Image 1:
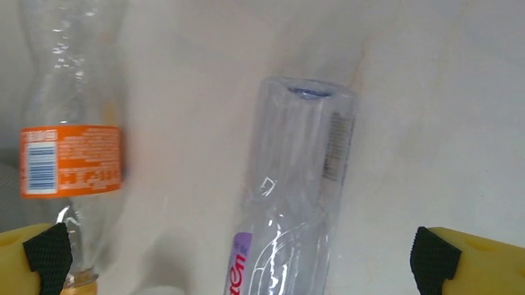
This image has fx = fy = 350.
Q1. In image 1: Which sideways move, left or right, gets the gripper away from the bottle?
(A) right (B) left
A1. A

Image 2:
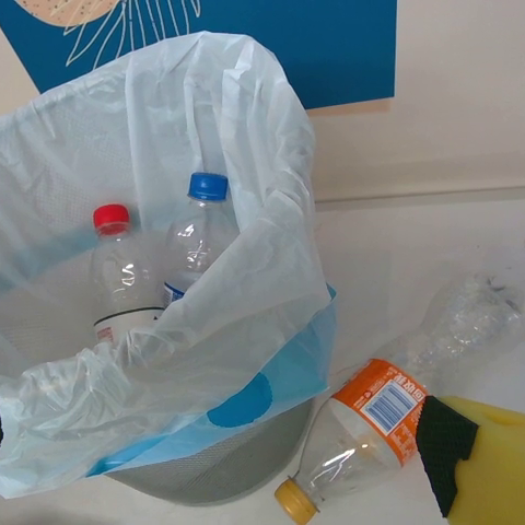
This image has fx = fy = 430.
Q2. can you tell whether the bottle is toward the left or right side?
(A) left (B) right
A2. A

